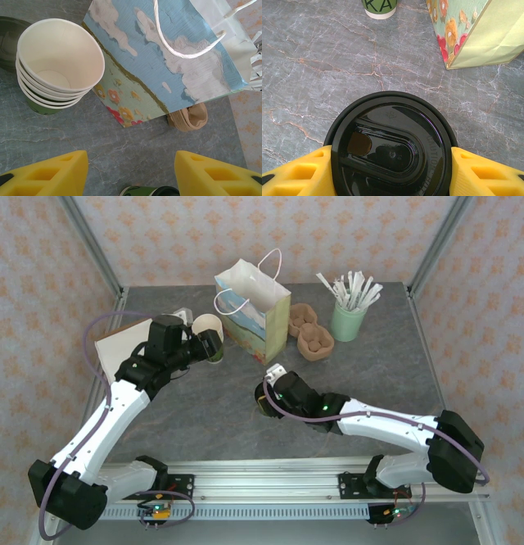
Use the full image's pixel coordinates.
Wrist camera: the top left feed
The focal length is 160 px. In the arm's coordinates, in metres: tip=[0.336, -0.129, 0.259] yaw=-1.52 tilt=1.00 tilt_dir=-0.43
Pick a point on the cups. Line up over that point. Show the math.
Cups: pixel (57, 61)
Going straight down, the gripper lands at: (52, 162)
Gap right in the image ≈ -0.033 m (as if seen from straight overhead; perspective puts the point's pixel right of the landing spot)
Gap up in the image ≈ 0.141 m
Image right, in the arm's axes = (cos(yaw), sin(yaw)) = (cos(-1.52), sin(-1.52)) = (0.051, -0.999)
Image up, in the arm's axes = (-sin(yaw), cos(yaw)) = (0.999, 0.051)
Move = gap right * image right + gap up * image up = -0.033 * (0.051, -0.999) + 0.141 * (0.999, 0.051) = (0.139, 0.040) m
Target = tip + move = (0.336, -0.129) + (0.139, 0.040) = (0.475, -0.089) m
Length of the move = sqrt(0.139^2 + 0.040^2) = 0.145 m
Lined up before the move (within 0.02 m)? 0.145 >= 0.02, so no
